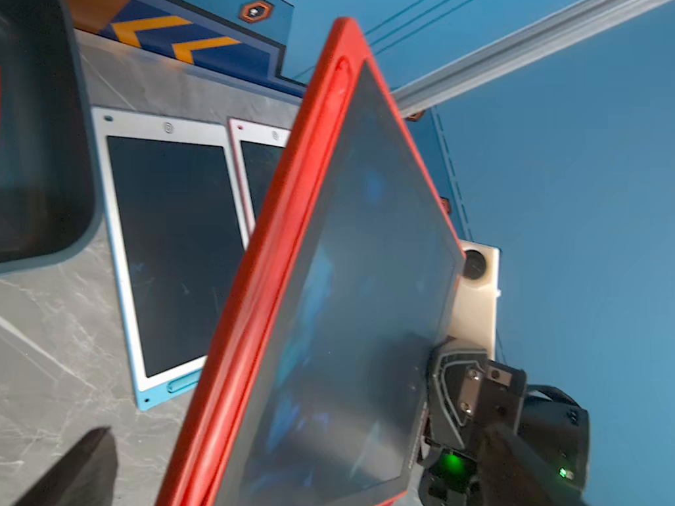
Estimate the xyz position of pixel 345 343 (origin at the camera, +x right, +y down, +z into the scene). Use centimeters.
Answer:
(0.2, 3.0, 16.5)

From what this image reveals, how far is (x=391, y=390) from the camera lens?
0.223 m

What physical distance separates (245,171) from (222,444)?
1.691 feet

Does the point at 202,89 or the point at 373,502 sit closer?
the point at 373,502

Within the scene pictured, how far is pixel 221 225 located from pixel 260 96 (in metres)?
0.233

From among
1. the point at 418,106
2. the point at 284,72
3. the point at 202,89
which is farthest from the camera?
the point at 418,106

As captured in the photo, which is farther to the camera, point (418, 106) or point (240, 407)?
point (418, 106)

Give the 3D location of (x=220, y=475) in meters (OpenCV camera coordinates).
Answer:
(-0.029, 0.050, 0.111)

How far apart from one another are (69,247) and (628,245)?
786 millimetres

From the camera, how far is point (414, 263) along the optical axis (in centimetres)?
22.2

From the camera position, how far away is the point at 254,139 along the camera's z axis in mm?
616

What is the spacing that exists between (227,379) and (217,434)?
0.038 ft

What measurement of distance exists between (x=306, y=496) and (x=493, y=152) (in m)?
0.781

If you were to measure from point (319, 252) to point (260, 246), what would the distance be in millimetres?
28

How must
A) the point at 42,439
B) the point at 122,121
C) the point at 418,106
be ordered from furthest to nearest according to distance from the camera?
1. the point at 418,106
2. the point at 122,121
3. the point at 42,439

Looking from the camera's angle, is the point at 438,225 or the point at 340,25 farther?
the point at 438,225

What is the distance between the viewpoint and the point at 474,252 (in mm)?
355

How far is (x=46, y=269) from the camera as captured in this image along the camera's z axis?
36.4 cm

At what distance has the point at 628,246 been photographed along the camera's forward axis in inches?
29.39

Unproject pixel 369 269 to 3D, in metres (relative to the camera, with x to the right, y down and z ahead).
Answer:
(0.011, 0.005, 0.173)

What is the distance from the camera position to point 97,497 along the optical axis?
8.4 cm

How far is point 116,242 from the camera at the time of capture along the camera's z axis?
0.419 meters

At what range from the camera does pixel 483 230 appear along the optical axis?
2.822ft
